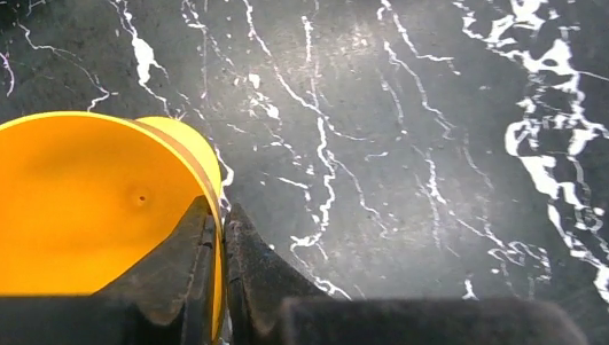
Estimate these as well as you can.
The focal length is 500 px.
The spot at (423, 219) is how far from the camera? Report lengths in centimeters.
Approx. 31.6 cm.
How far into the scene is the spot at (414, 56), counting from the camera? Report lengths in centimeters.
Approx. 30.9 cm.
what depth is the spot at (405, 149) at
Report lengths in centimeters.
Approx. 31.2 cm.
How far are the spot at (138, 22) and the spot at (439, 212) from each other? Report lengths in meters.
Approx. 0.216 m.
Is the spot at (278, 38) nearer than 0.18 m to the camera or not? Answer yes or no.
No.
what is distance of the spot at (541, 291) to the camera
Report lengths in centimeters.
Approx. 32.9 cm.
